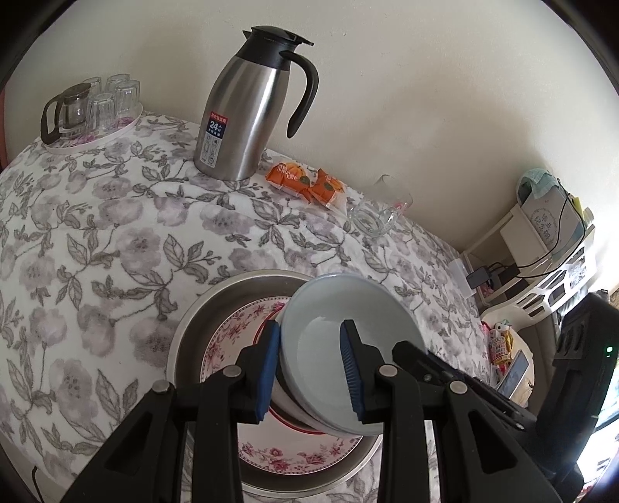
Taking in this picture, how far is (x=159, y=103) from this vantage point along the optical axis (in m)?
0.401

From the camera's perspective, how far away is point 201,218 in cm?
31.1

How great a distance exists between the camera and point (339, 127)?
47.9cm

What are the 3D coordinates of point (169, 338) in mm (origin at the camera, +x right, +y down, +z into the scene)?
(-150, 78, 216)

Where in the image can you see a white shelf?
(542, 248)

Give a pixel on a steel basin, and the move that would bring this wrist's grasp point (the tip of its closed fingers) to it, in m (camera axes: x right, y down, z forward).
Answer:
(201, 310), offset (-0.095, 0.004, 0.065)

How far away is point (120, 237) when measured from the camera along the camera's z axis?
0.237m

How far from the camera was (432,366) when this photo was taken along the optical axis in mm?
130

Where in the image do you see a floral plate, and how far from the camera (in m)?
[232,341], 0.212 m

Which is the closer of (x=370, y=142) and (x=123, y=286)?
(x=123, y=286)

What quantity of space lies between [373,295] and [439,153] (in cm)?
54.4

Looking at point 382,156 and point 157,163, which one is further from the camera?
point 382,156

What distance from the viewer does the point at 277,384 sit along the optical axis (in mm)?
123

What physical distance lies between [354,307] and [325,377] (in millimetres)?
52

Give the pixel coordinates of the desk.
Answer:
[116, 240]

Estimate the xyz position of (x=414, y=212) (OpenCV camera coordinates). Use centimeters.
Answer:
(31.7, -16.2, 65.0)

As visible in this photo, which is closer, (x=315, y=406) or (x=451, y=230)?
(x=315, y=406)

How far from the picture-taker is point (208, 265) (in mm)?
287

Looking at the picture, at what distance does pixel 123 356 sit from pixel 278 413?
0.177 m

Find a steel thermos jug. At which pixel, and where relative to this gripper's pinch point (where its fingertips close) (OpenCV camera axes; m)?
(248, 108), offset (-0.090, -0.269, 0.158)

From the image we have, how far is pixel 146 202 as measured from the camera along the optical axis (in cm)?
27.3

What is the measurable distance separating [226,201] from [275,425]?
31.5cm
